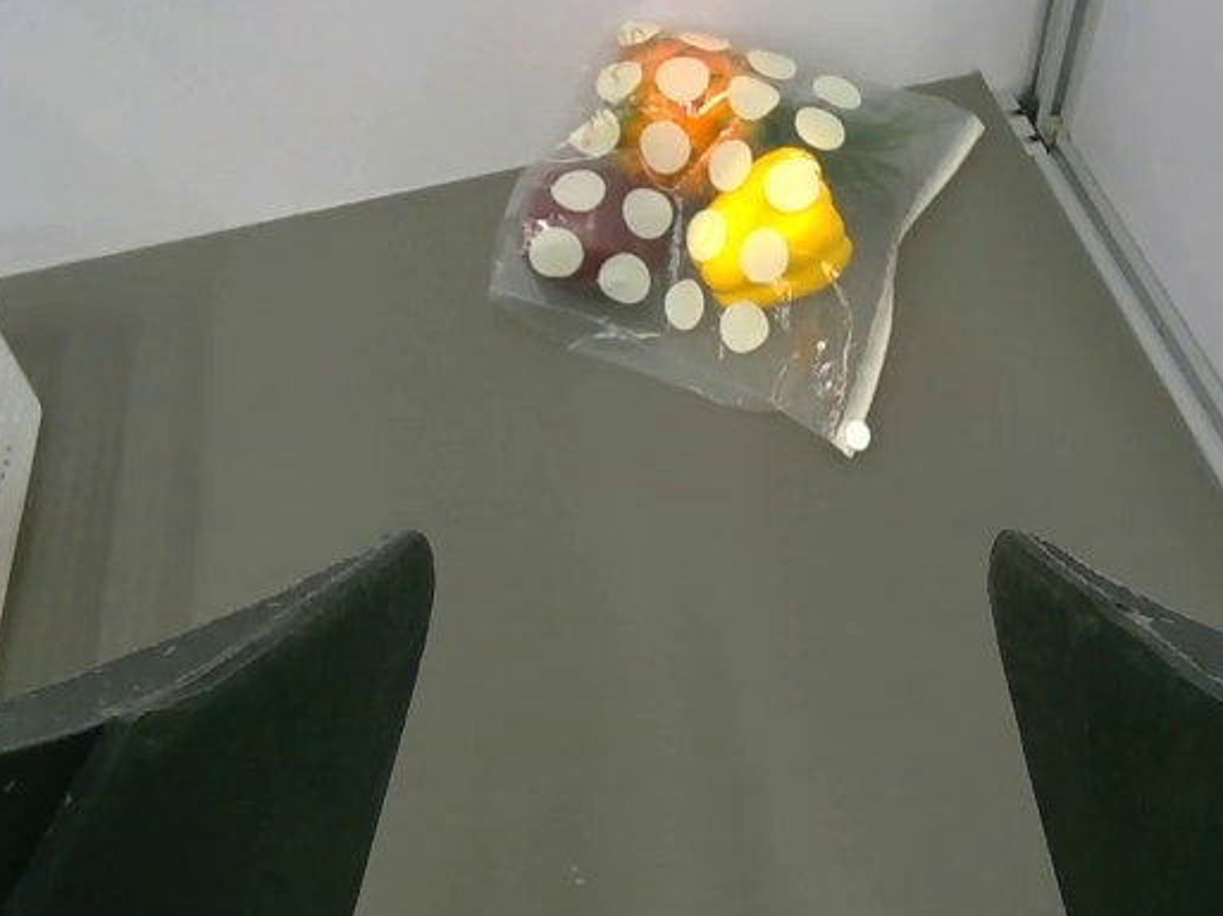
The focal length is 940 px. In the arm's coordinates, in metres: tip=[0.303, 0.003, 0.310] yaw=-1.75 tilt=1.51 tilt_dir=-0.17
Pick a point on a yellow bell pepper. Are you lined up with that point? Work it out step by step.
Yellow bell pepper: pixel (771, 244)
Where the gripper would land if lowered straight down: (793, 894)
Offset right in the image ≈ 0.005 m, ignoring height (the point only appears left of the landing spot because of the viewpoint)
Offset up in the image ≈ 0.310 m
Image right, in the arm's axes = (cos(yaw), sin(yaw)) = (cos(-1.75), sin(-1.75)) = (-0.178, -0.984)
Image up, in the arm's axes = (-sin(yaw), cos(yaw)) = (0.984, -0.178)
Move = offset right × image right + offset up × image up = 0.005 × (-0.178, -0.984) + 0.310 × (0.984, -0.178) = (0.304, -0.060) m
Target = tip + move = (0.303, 0.003) + (0.304, -0.060) = (0.607, -0.057) m
Length of the move = √(0.304² + (-0.060)²) = 0.310 m
Lined up (within 0.02 m)? 0.310 ≥ 0.02, so no
